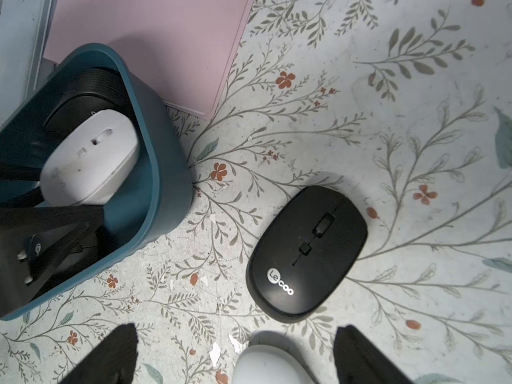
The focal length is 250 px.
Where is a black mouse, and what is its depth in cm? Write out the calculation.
Location: (310, 244)
Edges: (262, 310), (346, 197)
Size in the image = √((346 − 262)² + (310 − 197)²) = 141 px
Real size ≈ 9.4 cm
Depth = focal length × real size ÷ size in the image = 250 × 9.4 ÷ 141 = 16.7 cm
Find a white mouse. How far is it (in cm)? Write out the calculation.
Location: (93, 159)
Edges: (64, 139), (119, 186)
Size in the image = √((119 − 64)² + (186 − 139)²) = 72 px
Real size ≈ 5.7 cm
Depth = focal length × real size ÷ size in the image = 250 × 5.7 ÷ 72 = 19.8 cm
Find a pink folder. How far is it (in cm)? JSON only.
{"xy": [169, 19], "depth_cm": 25.1}
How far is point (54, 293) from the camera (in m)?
0.19
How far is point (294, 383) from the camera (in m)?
0.18
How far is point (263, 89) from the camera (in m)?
0.22
